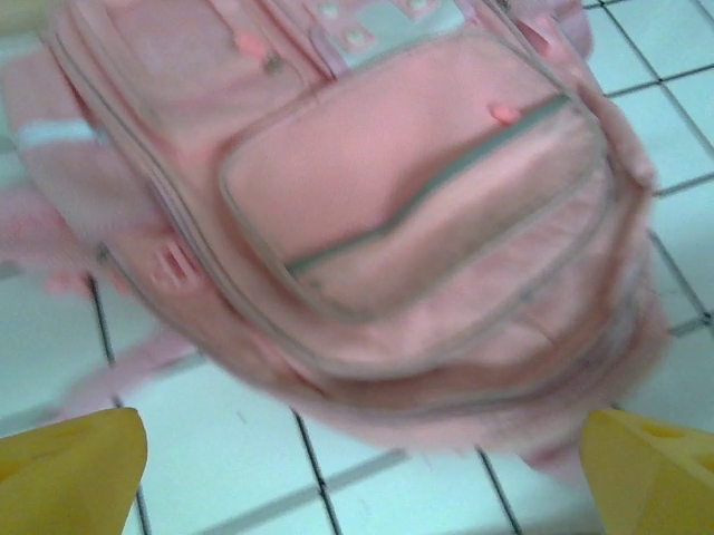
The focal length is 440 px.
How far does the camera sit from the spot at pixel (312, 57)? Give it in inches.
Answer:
12.1 inches.
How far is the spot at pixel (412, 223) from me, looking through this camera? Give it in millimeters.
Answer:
250 millimeters.
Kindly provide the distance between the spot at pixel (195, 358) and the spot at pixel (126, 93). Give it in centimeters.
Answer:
17.7 centimeters.
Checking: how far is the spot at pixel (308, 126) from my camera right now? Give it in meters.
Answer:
0.279 meters.
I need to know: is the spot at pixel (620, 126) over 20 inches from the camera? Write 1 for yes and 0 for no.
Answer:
0
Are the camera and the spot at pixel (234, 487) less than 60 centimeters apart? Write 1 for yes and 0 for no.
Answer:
1
